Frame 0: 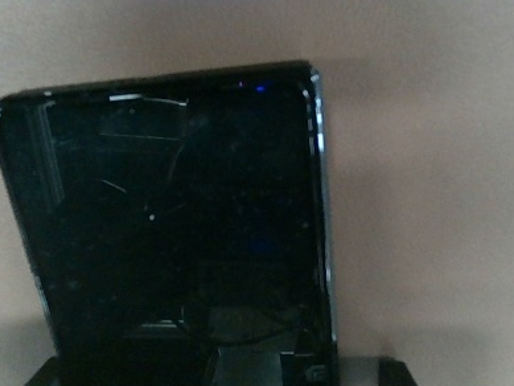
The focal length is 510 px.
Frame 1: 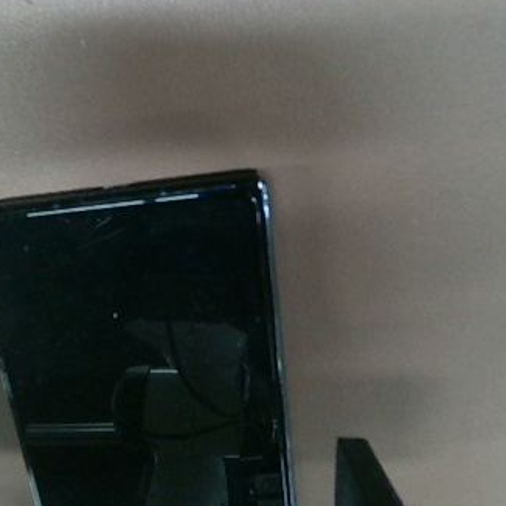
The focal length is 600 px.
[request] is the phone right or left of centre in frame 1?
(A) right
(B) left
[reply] B
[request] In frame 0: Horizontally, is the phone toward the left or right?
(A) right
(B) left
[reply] B
